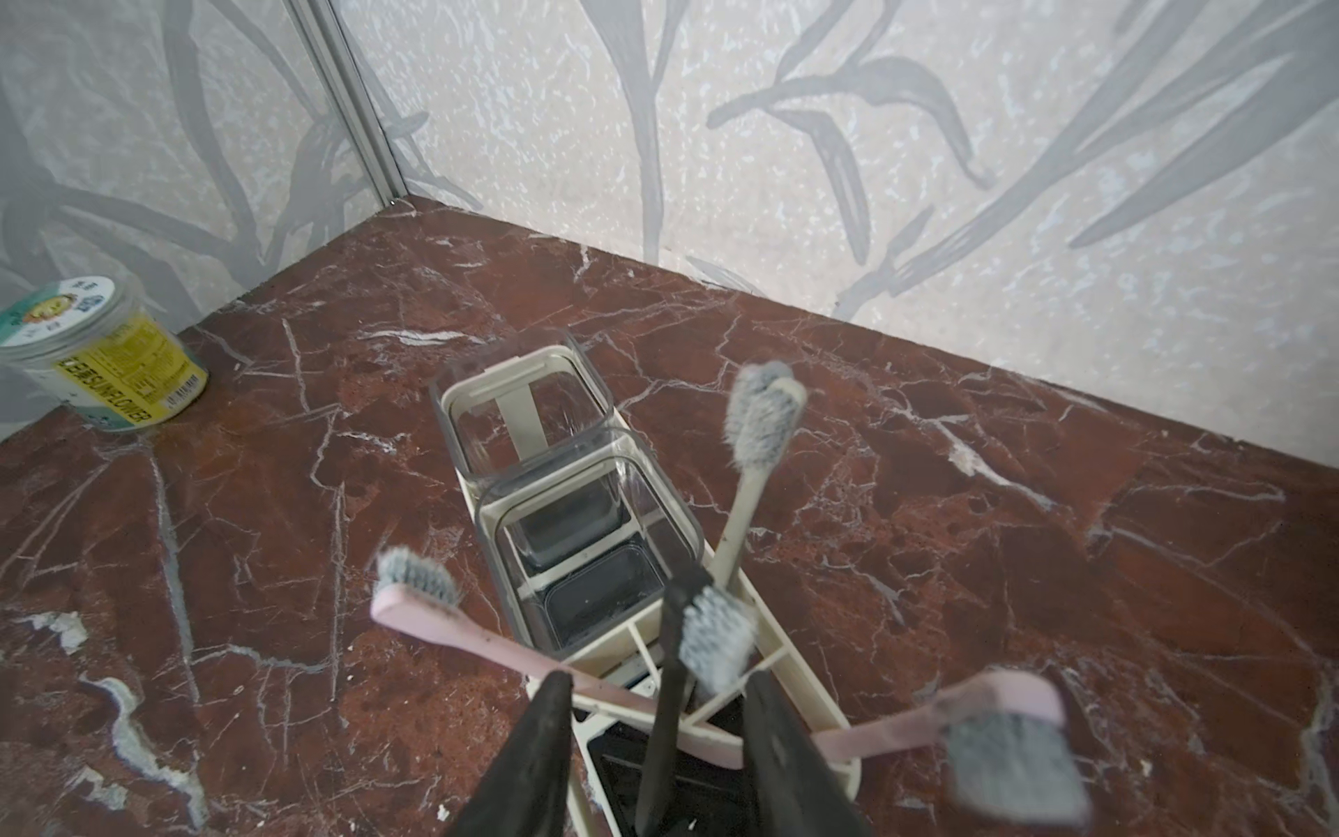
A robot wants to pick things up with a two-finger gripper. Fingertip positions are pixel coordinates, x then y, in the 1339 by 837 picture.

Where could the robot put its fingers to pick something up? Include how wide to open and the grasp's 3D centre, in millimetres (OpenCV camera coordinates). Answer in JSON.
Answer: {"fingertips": [[457, 707], [496, 558]], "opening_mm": 40, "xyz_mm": [-52, 57, 140]}

